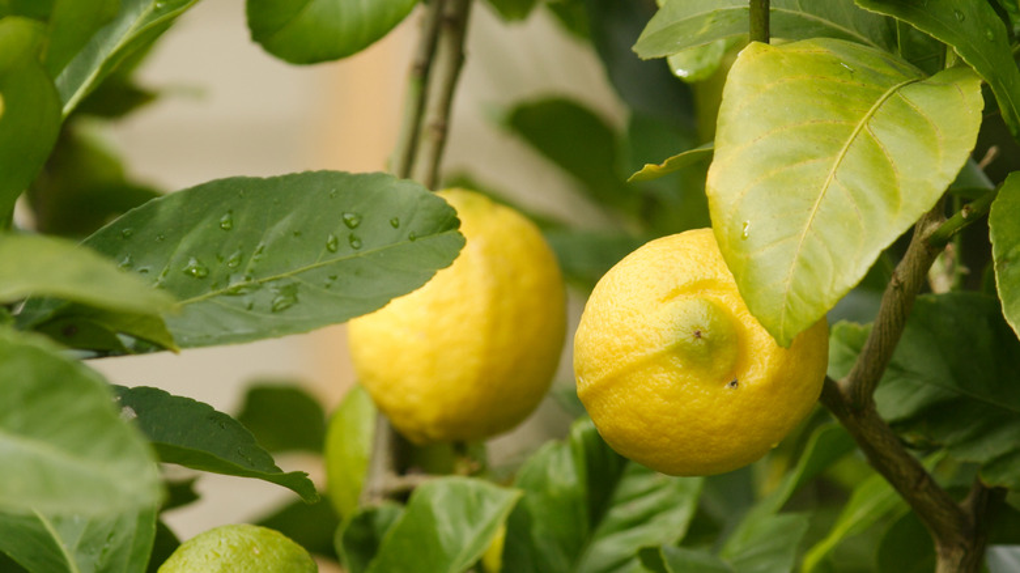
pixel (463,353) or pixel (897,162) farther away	pixel (463,353)
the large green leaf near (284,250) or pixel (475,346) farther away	pixel (475,346)
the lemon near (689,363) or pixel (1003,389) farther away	pixel (1003,389)
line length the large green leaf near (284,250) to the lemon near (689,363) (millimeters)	113
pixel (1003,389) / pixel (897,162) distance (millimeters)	136
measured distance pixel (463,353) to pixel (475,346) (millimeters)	5
